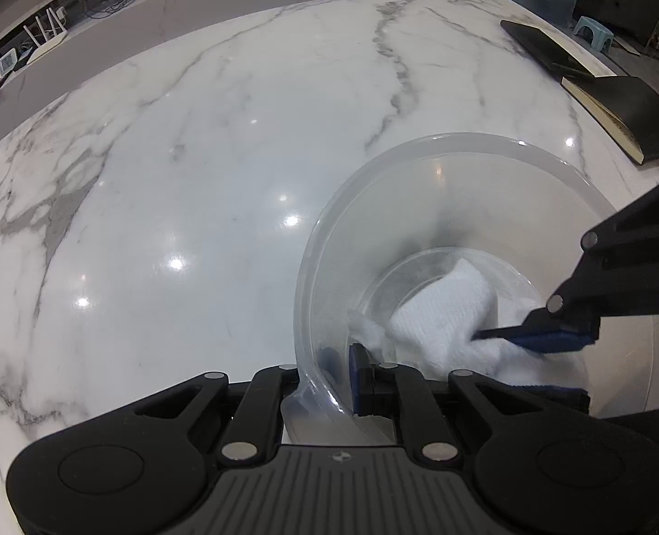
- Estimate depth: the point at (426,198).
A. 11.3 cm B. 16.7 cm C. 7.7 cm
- B
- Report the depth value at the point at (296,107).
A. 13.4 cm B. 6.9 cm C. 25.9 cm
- C
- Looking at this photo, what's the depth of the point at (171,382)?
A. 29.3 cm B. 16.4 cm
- B
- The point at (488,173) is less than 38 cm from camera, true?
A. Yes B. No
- A
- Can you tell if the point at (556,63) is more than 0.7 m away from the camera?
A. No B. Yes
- A
